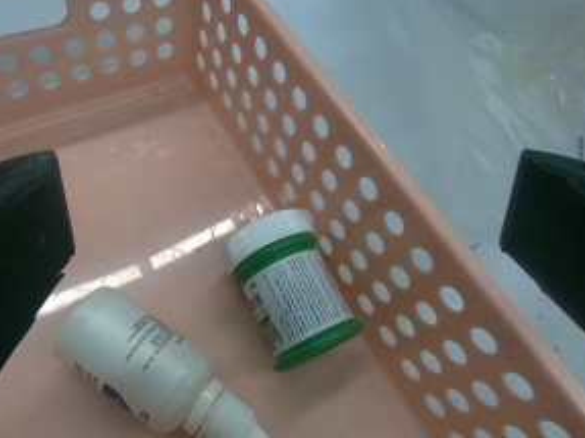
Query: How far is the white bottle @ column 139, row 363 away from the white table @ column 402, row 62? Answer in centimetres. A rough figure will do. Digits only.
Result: 24
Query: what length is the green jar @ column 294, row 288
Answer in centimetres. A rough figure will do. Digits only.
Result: 6
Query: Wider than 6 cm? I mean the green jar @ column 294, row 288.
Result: nope
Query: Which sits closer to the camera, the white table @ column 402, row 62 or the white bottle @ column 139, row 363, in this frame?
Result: white bottle
